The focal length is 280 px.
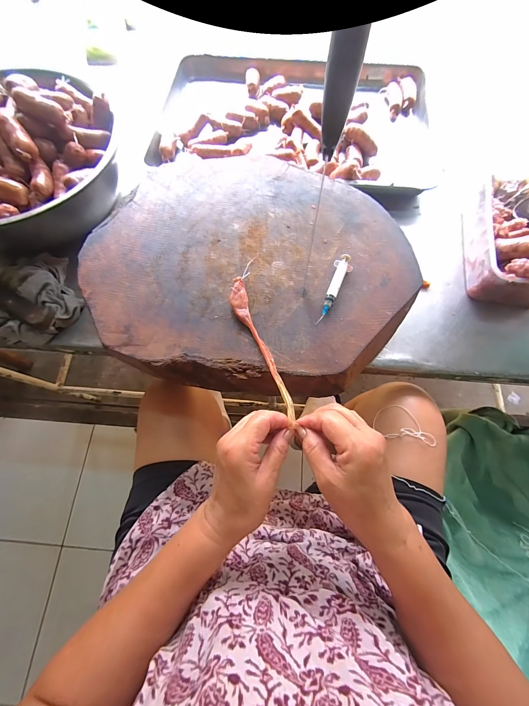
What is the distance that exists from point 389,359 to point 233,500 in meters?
0.324

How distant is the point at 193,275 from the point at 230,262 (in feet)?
0.181

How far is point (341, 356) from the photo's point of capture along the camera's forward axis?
0.344m

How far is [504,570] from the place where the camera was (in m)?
0.477

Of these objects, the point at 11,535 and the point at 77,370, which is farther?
the point at 77,370

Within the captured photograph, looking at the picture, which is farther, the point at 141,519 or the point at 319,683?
the point at 141,519

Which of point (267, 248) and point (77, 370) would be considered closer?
point (267, 248)

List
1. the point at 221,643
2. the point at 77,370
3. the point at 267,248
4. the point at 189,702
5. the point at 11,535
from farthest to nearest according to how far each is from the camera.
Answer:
the point at 77,370, the point at 11,535, the point at 267,248, the point at 221,643, the point at 189,702

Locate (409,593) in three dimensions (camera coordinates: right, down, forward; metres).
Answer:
(0.127, 0.211, 0.243)

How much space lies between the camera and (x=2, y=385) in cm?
113.3

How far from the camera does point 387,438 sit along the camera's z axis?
0.429m

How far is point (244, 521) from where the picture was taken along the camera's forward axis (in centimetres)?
25.3

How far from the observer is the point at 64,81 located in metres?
0.469

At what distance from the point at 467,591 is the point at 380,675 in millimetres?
377

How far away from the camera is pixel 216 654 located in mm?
205

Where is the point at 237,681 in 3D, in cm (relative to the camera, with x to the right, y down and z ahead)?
(-1.9, 22.3, 18.7)

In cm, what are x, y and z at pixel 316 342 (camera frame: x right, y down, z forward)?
(6.6, -1.4, 34.9)

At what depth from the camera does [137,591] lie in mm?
261

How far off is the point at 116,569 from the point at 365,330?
436 mm

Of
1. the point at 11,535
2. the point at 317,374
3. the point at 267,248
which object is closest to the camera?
the point at 317,374

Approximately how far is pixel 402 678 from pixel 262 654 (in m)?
0.104

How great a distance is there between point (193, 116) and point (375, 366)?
2.204ft

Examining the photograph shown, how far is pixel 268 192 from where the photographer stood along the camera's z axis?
1.453 feet
